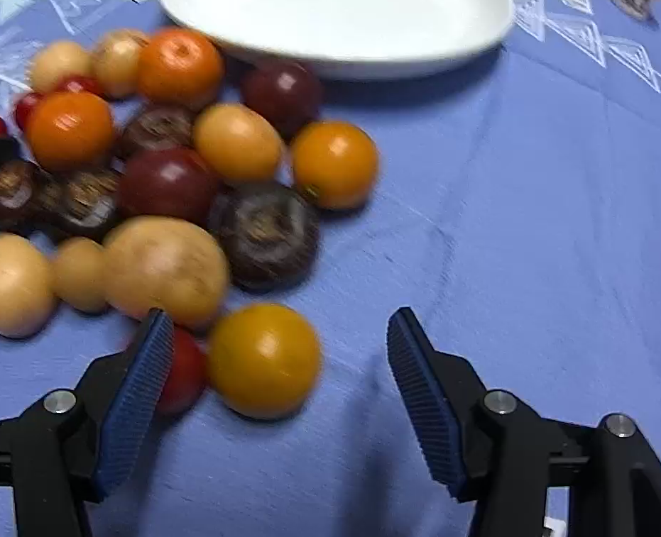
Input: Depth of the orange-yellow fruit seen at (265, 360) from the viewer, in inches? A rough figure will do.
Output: Roughly 5 in
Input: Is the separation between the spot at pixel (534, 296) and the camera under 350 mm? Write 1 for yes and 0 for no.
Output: 1
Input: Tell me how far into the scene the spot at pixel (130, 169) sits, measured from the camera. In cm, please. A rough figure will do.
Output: Roughly 16 cm
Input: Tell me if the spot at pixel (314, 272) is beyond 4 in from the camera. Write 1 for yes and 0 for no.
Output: 1
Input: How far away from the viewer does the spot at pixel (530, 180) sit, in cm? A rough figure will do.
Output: Roughly 21 cm
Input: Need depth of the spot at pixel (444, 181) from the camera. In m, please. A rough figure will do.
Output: Roughly 0.21 m
